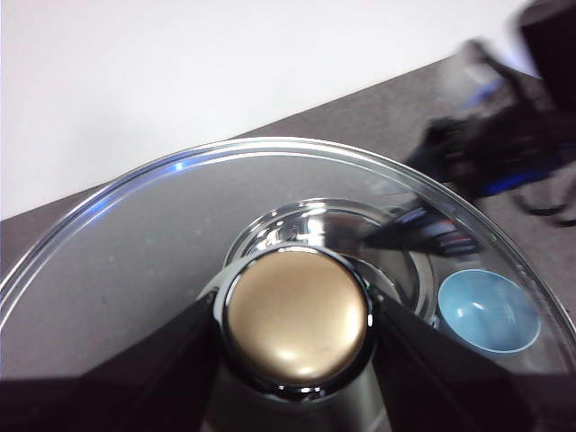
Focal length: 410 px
Work out which of point [524, 364] and point [484, 217] is closer to the camera.
[A] point [484, 217]
[B] point [524, 364]
-> [A] point [484, 217]
Check: point [26, 262] nearer than 0.28 m to camera?
[A] Yes
[B] No
-> [A] Yes
Checking: how far is point [341, 328] from my camera right now?
[A] 0.10 m
[B] 0.16 m
-> [A] 0.10 m
Tell me how far it is between point [524, 364] and point [175, 194].
[A] 0.82 m
[B] 0.42 m
[C] 0.22 m
-> [B] 0.42 m
Which one's further back, point [300, 281] or point [189, 235]?
[A] point [189, 235]
[B] point [300, 281]
-> [A] point [189, 235]
Tell me how far into the scene point [175, 194] sits, measured from the camera.
[A] 0.19 m
[B] 0.31 m
-> [A] 0.19 m
Quick check: how far is point [300, 281] from point [484, 217]?
[A] 0.12 m
[B] 0.21 m
-> [A] 0.12 m
